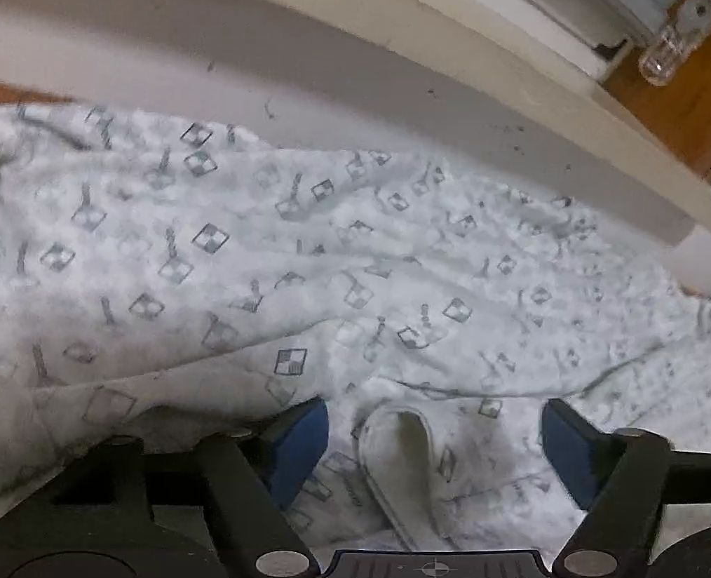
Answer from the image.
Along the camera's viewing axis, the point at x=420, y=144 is 0.30 m out.
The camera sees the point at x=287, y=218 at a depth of 0.20 m.
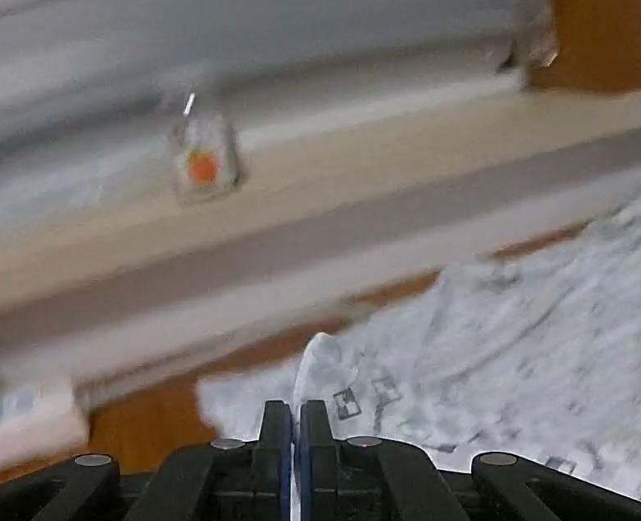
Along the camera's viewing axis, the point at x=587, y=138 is 0.52 m out.
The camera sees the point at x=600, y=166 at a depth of 0.59 m.
